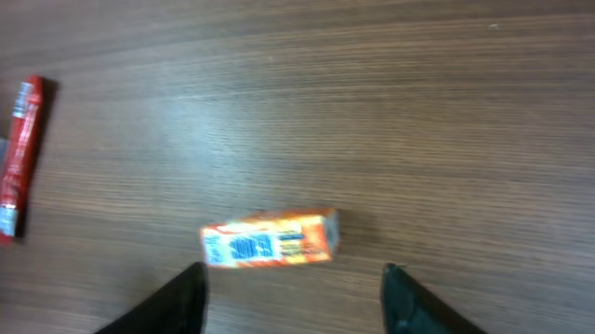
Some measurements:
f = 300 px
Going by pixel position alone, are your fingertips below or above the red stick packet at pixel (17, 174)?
below
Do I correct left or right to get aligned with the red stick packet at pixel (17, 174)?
left
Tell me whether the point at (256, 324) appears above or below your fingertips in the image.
below
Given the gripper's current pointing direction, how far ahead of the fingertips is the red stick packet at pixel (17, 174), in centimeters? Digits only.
16.7
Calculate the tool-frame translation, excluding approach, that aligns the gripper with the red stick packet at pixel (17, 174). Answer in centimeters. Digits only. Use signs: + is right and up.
(-25.0, -4.7)
